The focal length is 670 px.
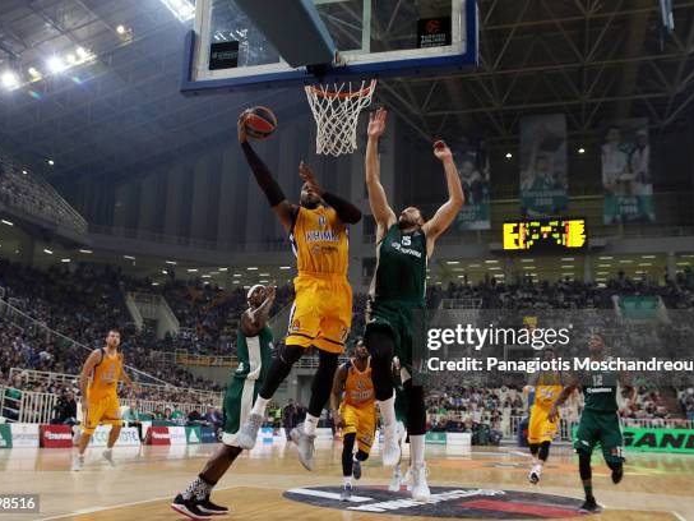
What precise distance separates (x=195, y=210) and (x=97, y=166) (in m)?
6.65

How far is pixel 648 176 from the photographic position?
108ft

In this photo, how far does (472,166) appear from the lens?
3468cm

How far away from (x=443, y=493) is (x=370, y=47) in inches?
224

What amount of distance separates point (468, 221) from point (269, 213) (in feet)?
45.3

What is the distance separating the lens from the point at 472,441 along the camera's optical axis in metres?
24.5

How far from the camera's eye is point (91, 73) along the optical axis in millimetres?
28745

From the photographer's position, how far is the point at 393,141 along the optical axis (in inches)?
1507

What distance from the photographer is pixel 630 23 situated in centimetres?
2712

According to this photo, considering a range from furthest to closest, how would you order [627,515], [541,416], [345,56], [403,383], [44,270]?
1. [44,270]
2. [541,416]
3. [345,56]
4. [627,515]
5. [403,383]

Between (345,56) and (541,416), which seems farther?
(541,416)

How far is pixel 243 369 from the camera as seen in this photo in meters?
6.64

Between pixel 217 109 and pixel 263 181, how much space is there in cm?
3278

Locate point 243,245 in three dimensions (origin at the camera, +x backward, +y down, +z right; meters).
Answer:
(-41.83, -0.91, -6.48)

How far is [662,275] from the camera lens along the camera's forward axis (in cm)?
3892

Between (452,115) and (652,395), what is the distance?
61.4 feet

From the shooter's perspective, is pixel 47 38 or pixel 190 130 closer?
pixel 47 38

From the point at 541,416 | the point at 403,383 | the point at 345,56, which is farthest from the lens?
the point at 541,416

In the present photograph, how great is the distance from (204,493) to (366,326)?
5.76 ft

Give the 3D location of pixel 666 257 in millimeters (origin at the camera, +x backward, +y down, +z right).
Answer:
(-36571, -173, 17336)

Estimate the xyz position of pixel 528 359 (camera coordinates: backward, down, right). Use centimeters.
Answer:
(-3024, 444, 817)

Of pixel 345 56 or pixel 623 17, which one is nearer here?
pixel 345 56

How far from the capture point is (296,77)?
855 centimetres
